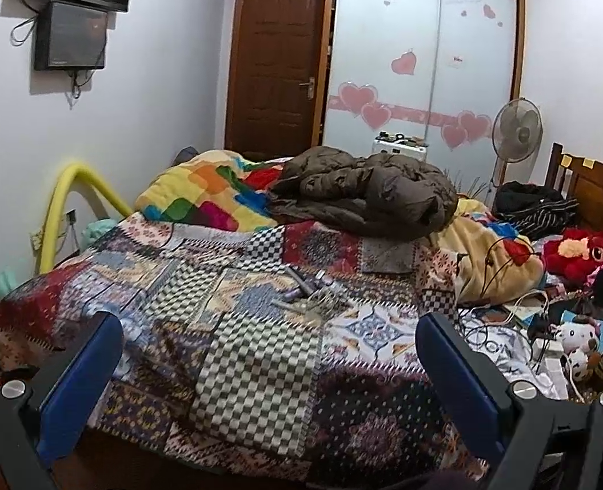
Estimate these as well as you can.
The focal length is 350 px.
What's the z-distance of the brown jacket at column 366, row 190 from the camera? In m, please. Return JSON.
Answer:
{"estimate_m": 0.94}
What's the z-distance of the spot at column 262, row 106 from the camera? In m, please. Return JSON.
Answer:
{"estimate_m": 3.08}
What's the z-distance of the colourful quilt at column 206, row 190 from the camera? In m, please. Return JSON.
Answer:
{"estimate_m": 1.11}
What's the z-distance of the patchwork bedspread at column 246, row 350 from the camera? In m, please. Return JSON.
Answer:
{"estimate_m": 0.59}
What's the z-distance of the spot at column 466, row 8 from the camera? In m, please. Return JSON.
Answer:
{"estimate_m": 1.99}
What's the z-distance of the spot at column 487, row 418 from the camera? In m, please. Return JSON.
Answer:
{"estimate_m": 0.08}
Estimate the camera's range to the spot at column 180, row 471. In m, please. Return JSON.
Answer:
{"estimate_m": 0.74}
